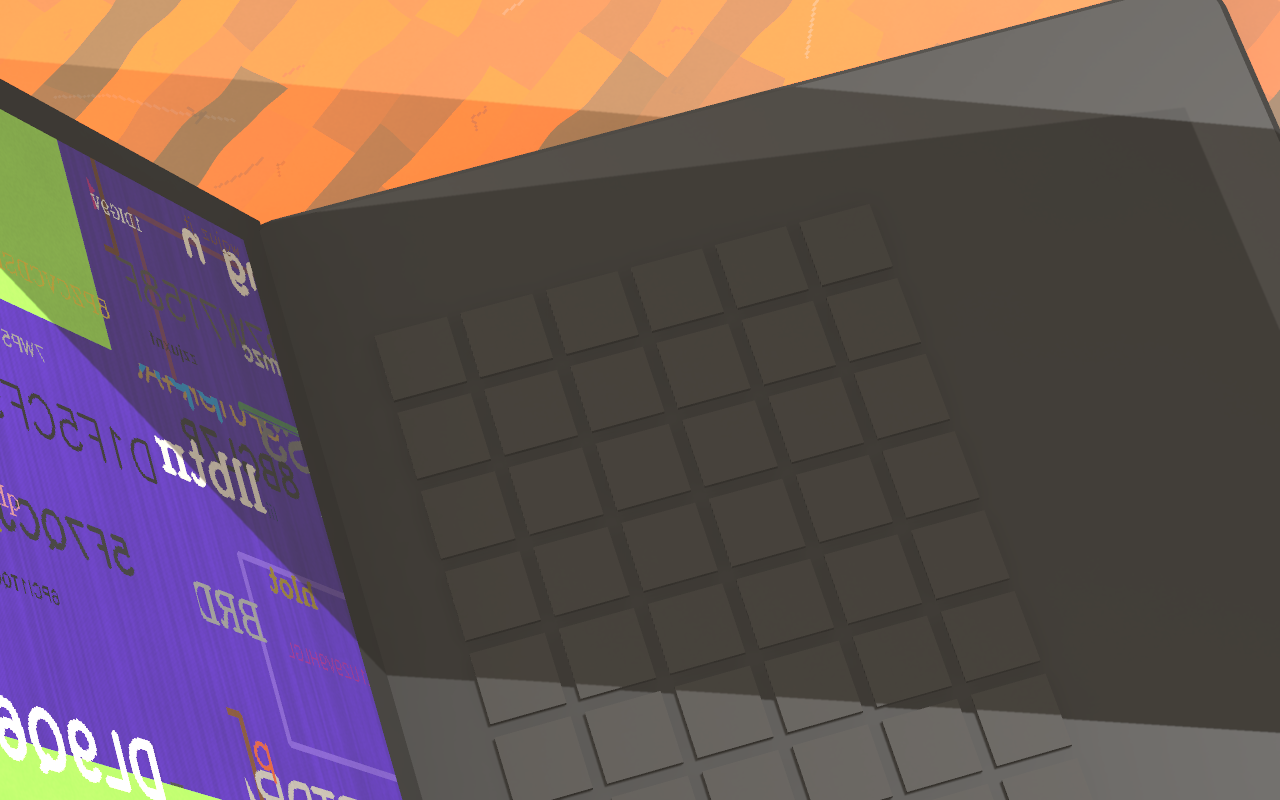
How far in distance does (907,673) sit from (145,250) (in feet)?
0.578

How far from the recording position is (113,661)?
621mm

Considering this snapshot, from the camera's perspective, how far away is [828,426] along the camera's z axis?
2.427 feet

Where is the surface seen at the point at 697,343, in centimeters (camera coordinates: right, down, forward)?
(1.2, -1.2, 74.8)

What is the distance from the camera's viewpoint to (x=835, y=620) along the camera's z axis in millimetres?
722

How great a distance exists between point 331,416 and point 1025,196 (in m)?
0.158

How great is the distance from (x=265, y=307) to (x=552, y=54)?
0.097 m

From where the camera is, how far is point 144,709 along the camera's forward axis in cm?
62.3

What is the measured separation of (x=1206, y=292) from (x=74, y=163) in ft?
0.792

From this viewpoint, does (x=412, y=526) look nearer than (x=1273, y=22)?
Yes

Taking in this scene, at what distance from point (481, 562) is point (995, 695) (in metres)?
0.109

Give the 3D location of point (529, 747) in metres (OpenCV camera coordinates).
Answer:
(-0.022, 0.070, 0.709)

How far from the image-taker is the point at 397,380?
0.745 meters

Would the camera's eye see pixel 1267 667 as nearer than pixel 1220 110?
Yes

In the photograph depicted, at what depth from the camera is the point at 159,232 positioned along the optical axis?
2.352 feet

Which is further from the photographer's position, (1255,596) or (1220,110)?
(1220,110)

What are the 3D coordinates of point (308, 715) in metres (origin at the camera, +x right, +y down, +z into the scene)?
(-0.064, 0.061, 0.677)

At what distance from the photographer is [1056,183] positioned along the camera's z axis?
2.514ft

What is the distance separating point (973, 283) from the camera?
0.755 meters

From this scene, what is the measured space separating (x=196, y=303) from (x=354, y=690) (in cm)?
8.6

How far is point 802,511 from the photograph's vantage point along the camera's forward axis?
73.2 centimetres
